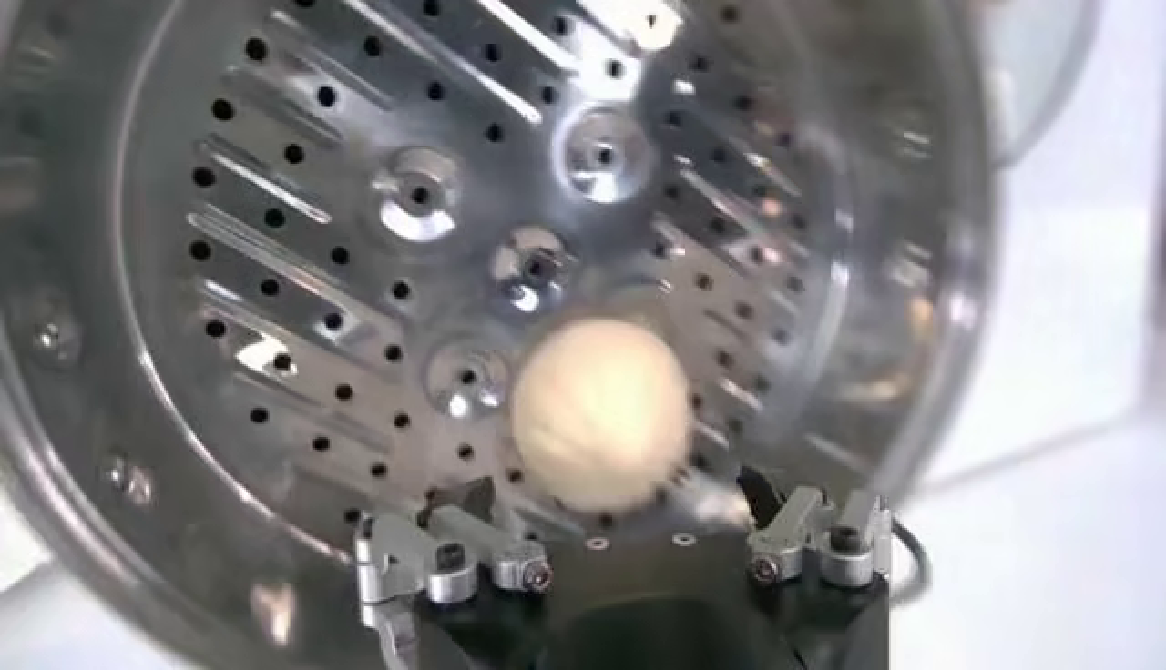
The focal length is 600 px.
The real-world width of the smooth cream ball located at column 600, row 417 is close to 69 mm.
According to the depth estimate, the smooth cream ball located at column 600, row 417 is 209 mm from the camera.
